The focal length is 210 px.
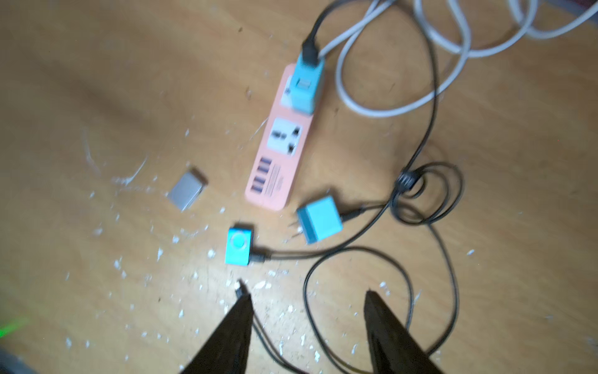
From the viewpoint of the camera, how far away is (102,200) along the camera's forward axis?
0.909 ft

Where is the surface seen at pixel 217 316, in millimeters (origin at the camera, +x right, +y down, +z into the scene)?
(-107, 154, 263)

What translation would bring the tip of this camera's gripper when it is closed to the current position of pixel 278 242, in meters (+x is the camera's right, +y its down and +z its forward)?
(-0.031, 0.017, 0.168)

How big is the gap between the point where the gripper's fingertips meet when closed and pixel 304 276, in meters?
0.174

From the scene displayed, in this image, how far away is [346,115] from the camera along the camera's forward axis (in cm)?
26.7

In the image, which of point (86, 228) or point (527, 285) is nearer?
point (527, 285)

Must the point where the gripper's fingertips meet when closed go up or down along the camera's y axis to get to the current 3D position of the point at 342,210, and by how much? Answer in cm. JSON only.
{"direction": "up", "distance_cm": 2.1}

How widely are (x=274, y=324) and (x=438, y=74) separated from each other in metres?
0.356

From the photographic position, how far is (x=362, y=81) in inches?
10.52

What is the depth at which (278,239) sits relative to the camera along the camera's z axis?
26.4 centimetres

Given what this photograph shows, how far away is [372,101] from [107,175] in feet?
1.183

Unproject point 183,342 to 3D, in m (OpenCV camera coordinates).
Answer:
(-0.151, 0.185, 0.263)

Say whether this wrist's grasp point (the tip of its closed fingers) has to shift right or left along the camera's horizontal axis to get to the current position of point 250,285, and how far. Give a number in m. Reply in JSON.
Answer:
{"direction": "left", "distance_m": 0.066}

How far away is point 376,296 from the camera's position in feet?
0.264

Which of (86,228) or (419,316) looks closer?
(419,316)

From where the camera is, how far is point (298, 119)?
0.784 feet

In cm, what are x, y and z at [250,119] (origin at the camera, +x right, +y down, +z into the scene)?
(-6.8, -8.1, 27.3)

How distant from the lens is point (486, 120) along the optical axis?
0.850 ft

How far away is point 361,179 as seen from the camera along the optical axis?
26.2 centimetres

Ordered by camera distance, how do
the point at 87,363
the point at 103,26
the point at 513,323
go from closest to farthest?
the point at 513,323
the point at 87,363
the point at 103,26

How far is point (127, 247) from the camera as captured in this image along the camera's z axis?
0.272 meters

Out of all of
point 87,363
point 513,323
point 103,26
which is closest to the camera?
point 513,323

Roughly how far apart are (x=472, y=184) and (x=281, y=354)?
30.5cm

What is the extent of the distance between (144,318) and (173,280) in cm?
5.8

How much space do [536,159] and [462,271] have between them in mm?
157

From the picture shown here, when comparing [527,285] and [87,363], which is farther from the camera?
[87,363]

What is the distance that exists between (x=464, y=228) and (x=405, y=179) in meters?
0.108
